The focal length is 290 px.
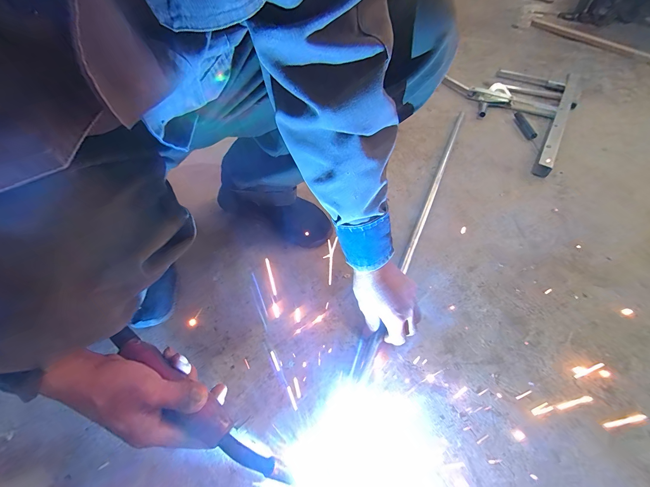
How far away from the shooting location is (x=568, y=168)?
2.677ft

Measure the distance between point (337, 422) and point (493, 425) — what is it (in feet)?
0.695

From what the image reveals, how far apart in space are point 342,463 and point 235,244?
41.6 centimetres

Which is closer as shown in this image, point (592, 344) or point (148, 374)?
point (148, 374)

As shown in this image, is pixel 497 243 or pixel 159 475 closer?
pixel 159 475

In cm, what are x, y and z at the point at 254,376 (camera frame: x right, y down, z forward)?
(-10.6, 20.0, 43.1)

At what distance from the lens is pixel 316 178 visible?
33.4 cm

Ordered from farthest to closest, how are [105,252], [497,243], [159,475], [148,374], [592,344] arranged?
[497,243]
[592,344]
[159,475]
[148,374]
[105,252]

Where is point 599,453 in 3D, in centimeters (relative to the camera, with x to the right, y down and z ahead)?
(35.2, 27.1, 36.8)

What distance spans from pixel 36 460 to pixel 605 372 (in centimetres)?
79.9

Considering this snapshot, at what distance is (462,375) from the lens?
0.433 m

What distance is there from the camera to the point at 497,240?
60.1 centimetres

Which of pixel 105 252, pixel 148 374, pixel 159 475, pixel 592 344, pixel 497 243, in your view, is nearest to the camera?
pixel 105 252

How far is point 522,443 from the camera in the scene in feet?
1.240

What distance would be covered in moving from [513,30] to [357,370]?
234.1cm

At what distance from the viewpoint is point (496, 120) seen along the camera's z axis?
3.125 ft

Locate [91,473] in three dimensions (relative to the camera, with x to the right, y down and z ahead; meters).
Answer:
(-0.292, 0.288, 0.358)

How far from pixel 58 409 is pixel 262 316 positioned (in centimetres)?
30.0

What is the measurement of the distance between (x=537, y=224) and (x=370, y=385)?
52.0cm

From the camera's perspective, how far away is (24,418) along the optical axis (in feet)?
1.299

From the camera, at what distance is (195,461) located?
1.197 feet

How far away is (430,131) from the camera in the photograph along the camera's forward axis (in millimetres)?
914

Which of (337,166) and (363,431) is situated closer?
(337,166)
